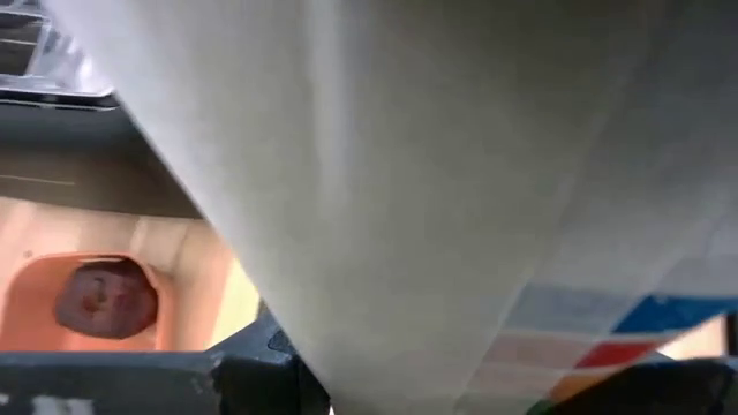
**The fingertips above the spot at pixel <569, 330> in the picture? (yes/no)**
Yes

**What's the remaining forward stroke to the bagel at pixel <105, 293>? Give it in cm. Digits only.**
13

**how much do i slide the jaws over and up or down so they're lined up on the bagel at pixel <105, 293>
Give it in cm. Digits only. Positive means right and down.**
-20, 9

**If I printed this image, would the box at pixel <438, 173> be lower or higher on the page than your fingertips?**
Higher

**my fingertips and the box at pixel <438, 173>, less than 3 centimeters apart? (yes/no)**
No

